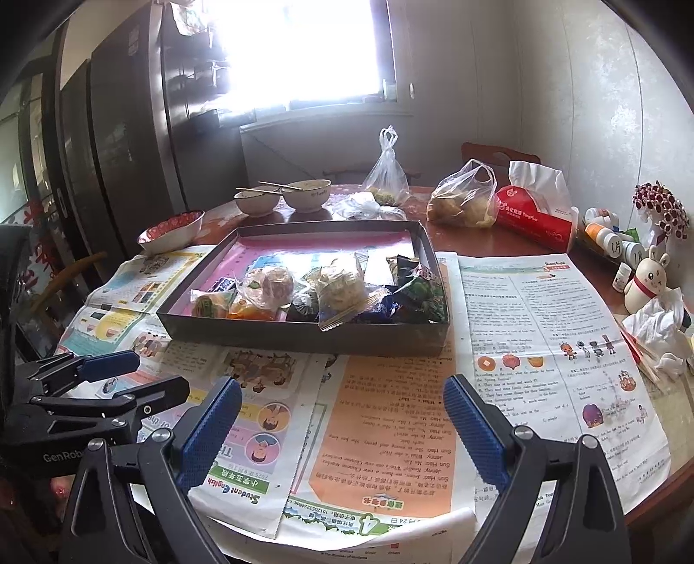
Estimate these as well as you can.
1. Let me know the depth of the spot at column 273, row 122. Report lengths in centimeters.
It's about 115.8 centimeters away.
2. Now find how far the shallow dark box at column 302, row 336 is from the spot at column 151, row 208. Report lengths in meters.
roughly 1.049 meters
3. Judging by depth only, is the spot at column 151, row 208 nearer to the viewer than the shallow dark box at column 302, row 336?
no
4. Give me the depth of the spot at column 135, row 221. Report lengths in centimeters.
The depth is 87.8 centimeters.
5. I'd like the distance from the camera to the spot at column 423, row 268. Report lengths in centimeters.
Maybe 22.8 centimeters.
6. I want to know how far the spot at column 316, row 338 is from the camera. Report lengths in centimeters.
The depth is 23.0 centimeters.
